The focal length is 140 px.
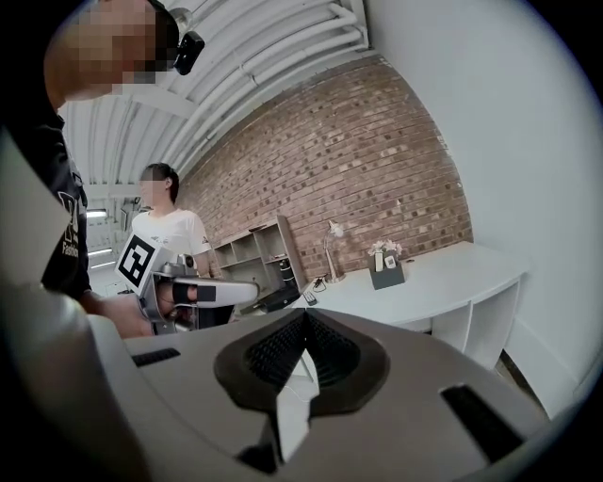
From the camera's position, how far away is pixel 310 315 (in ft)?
0.321

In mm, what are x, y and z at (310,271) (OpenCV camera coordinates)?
(50, 267, 1173)

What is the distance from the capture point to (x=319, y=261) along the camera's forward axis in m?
1.131

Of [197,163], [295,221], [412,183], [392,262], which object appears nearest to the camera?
[392,262]

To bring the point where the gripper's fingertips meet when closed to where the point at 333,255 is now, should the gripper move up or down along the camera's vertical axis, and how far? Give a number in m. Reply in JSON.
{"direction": "down", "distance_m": 0.069}

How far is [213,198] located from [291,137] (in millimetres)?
1133

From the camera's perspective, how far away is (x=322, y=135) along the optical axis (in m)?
0.971

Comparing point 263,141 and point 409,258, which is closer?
point 409,258

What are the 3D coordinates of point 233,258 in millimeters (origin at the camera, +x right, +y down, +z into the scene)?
(-767, 201, 1433)

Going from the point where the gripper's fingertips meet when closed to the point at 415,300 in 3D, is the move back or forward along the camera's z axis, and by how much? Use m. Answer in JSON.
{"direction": "forward", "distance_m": 0.356}

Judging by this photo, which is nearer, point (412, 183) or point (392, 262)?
point (392, 262)

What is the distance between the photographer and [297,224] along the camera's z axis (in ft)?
3.792

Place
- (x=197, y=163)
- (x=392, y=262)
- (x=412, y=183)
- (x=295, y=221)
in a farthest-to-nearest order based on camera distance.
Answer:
(x=197, y=163)
(x=295, y=221)
(x=412, y=183)
(x=392, y=262)

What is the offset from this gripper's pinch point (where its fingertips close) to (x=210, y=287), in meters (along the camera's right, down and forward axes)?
(-0.093, -0.002, 0.026)

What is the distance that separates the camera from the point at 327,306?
2.207ft

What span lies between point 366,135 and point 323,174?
44.2 centimetres

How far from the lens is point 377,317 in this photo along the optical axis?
0.471 meters

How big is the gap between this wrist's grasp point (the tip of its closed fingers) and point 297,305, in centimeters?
73.9

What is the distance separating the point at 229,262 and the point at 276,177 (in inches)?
40.54

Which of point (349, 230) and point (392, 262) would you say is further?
point (349, 230)

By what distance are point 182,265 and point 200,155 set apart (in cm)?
215.7

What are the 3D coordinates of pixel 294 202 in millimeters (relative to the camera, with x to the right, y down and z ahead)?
(-82, -302, 1138)

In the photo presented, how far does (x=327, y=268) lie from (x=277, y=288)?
45.7 cm

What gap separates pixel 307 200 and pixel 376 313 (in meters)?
0.887

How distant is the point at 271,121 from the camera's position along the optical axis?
110.3 cm

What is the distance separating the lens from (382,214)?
915mm

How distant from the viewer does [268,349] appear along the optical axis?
0.201ft
